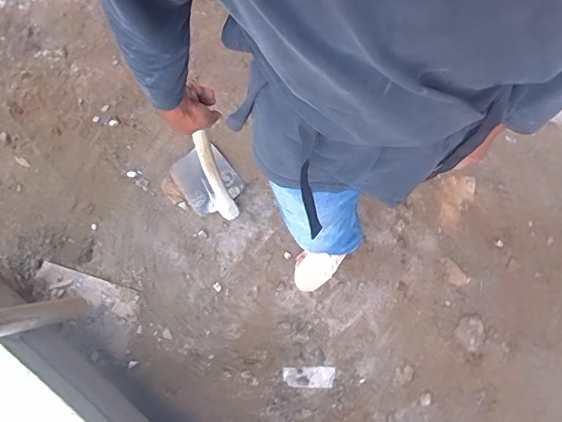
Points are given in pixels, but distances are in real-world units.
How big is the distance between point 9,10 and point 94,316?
38.73 inches

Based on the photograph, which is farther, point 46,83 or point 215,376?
point 46,83

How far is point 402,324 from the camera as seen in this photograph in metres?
1.295

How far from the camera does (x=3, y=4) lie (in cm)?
139.1

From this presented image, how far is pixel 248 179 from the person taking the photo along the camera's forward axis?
4.373ft

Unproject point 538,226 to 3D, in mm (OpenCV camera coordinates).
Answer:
(843, 52, 1359)

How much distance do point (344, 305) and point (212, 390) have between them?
448 mm

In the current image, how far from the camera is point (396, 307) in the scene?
130.3cm

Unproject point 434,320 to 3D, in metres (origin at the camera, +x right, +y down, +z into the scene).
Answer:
(0.472, 0.335, 1.291)

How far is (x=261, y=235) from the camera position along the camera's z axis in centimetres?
131.0

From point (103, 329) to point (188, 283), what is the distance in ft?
0.836

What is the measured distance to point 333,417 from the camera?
4.058ft

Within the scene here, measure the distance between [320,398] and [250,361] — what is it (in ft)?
0.768

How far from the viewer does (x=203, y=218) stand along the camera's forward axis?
1.305 m

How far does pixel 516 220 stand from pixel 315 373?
813mm

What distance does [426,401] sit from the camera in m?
1.252

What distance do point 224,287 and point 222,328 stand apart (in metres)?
0.116

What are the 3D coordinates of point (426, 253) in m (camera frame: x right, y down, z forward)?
(0.460, 0.136, 1.334)

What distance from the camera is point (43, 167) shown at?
1.317m
